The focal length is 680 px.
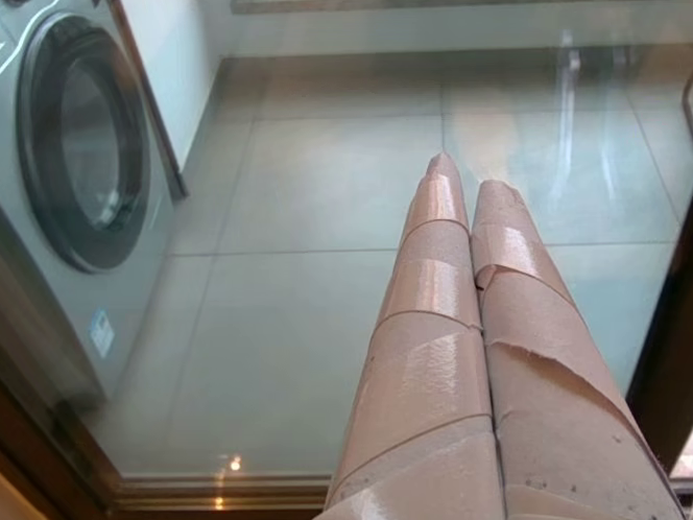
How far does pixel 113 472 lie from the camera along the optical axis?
121.0 centimetres

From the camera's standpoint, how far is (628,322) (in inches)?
30.81

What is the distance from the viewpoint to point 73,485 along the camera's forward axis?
114.2 centimetres

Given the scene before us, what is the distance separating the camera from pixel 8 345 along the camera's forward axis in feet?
3.099

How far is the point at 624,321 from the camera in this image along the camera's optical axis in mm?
781

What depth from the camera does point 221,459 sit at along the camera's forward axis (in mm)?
1129

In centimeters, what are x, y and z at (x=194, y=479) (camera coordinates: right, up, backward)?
(-25.6, -37.6, -118.8)

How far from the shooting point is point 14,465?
1087 mm

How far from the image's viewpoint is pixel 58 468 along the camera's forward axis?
110.2cm

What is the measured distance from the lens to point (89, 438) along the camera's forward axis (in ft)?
3.707
